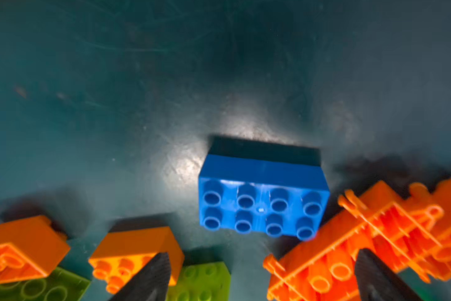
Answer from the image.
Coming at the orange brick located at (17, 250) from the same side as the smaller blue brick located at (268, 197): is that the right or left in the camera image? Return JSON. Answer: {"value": "right"}
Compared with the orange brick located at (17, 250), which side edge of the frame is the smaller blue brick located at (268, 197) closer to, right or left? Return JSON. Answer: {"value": "right"}
